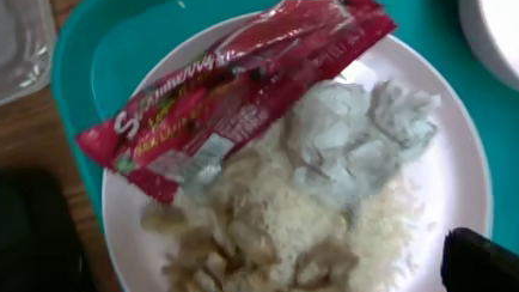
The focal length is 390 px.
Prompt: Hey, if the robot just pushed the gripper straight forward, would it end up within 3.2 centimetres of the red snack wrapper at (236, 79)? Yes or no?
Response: Yes

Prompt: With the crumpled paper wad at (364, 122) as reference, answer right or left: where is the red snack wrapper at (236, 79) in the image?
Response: Left

